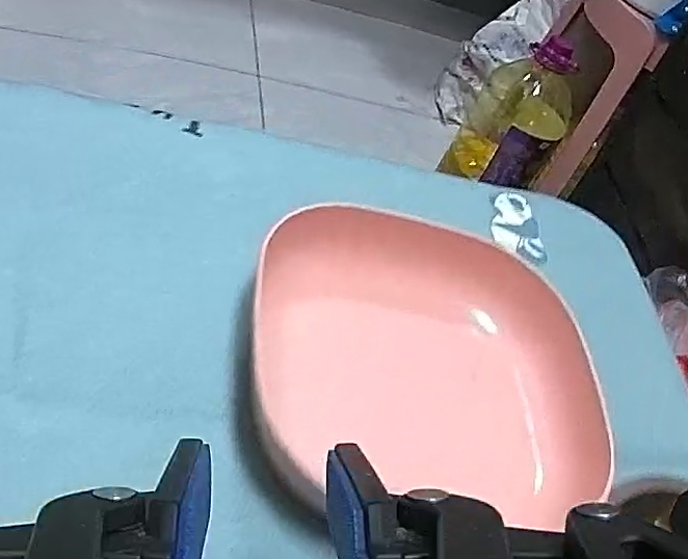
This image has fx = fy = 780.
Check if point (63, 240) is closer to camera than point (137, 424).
No
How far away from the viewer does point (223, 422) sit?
25.9 cm
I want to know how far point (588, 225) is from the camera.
43.4 cm
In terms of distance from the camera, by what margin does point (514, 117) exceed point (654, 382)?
78.8 cm
